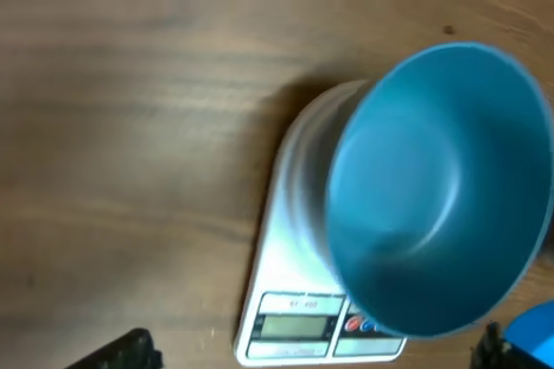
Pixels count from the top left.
Ignoring sideways offset, the display at 304,326 is ahead of the fingertips along the gripper's axis by 15 centimetres.
The side of the gripper that the display at 304,326 is on is the left.
